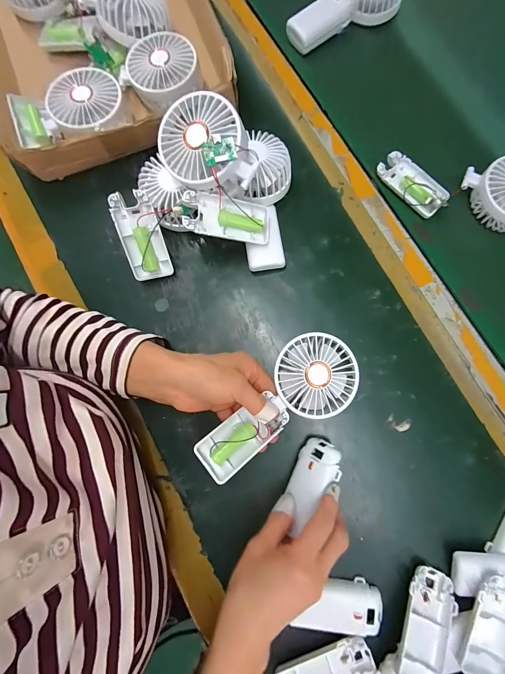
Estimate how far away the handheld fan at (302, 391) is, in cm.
30.2
